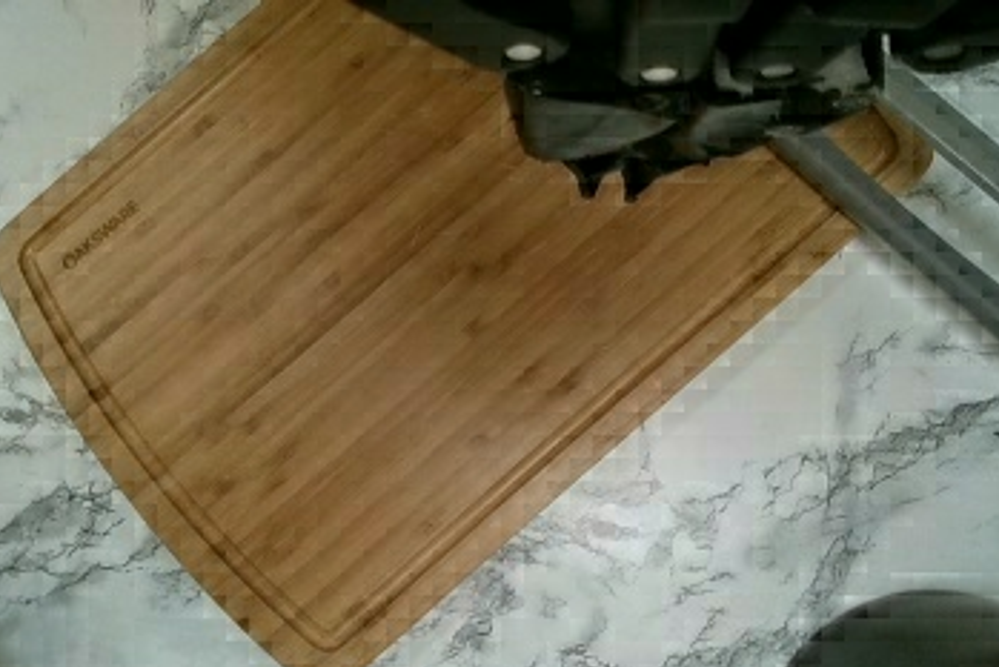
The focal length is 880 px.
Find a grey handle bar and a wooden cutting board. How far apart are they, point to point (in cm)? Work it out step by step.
Grey handle bar: pixel (905, 239), depth ≈ 40.5 cm
Wooden cutting board: pixel (410, 330), depth ≈ 44.1 cm
Difference across the image ≈ 23.2 cm
Depth difference = 44.1 − 40.5 = 3.6 cm
Straight-line distance = √(difference across the image² + depth difference²) = √(23.2² + 3.6²) = 23.5 cm
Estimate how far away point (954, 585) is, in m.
0.410
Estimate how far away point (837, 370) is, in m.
0.430
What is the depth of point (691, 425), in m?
0.435
